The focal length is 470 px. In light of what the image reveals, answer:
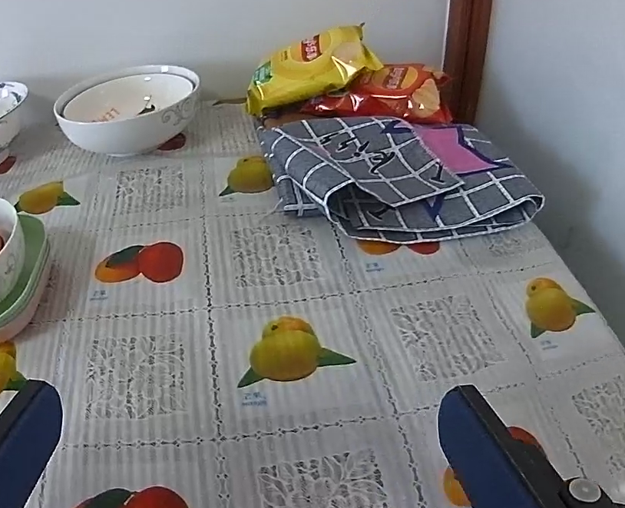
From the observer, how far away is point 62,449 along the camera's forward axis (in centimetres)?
27.2

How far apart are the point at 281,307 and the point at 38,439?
0.300 m

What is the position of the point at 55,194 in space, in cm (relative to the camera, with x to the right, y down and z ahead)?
(-29.0, -6.9, 48.0)

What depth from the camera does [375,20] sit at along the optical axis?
0.691m

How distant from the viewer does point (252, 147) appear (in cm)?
57.6

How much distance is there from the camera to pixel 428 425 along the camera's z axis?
30.9 cm

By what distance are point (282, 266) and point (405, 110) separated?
0.284 meters

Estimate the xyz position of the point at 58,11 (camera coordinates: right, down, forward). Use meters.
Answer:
(-0.358, -0.358, 0.552)

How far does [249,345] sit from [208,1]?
51.6 cm

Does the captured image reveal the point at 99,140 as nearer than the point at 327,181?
No

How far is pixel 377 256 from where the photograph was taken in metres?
0.436

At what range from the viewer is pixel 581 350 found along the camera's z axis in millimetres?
359

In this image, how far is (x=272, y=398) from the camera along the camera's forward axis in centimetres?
32.0

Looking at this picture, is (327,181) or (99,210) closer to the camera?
(327,181)

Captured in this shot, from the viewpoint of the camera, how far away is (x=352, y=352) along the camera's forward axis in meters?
0.356

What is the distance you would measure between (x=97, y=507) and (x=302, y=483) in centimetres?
13.3

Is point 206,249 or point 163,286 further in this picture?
point 206,249

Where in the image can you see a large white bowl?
[127, 112]
